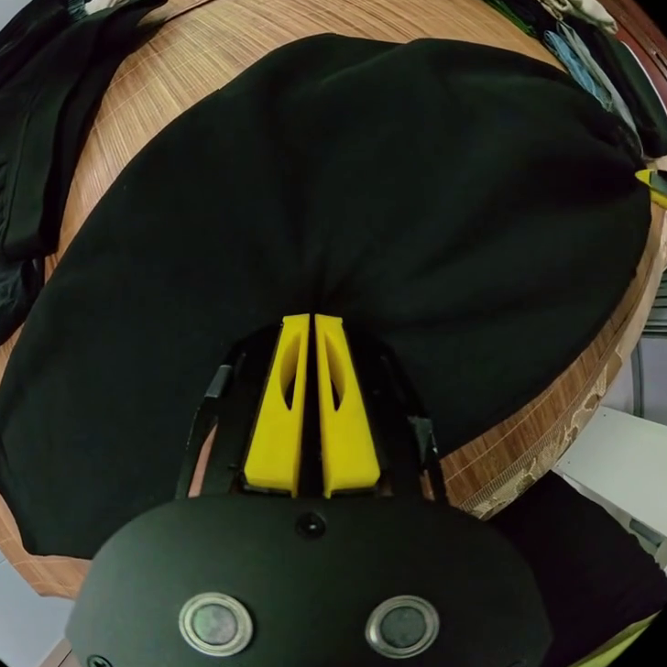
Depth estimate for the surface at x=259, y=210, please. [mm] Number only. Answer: 155
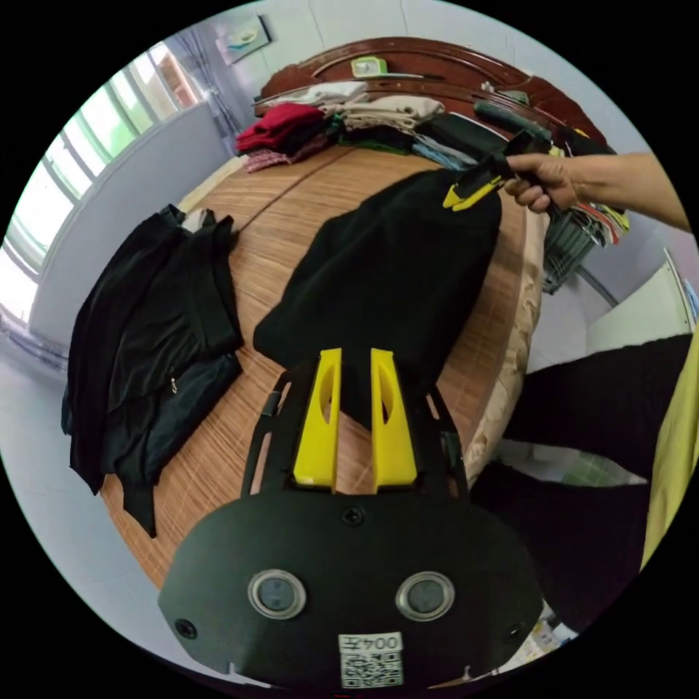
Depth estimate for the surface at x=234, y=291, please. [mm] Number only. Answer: 480
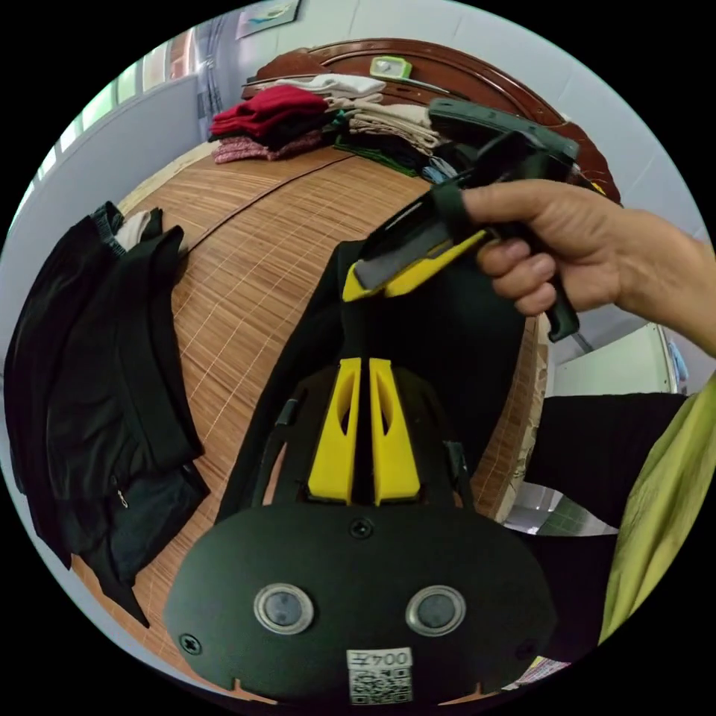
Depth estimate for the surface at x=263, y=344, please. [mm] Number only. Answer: 321
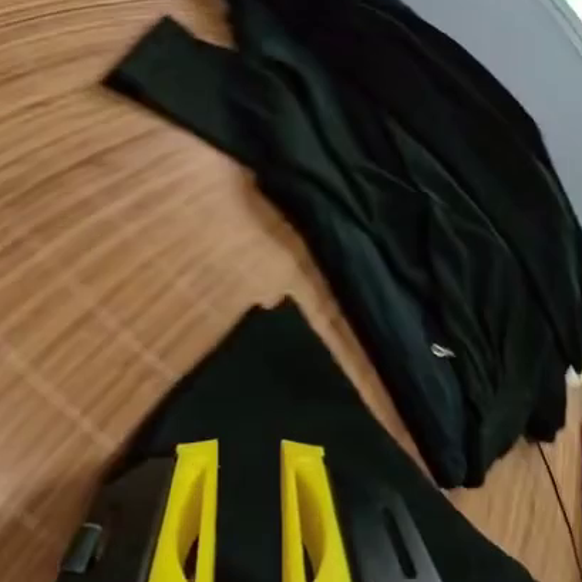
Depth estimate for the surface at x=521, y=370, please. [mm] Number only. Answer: 615
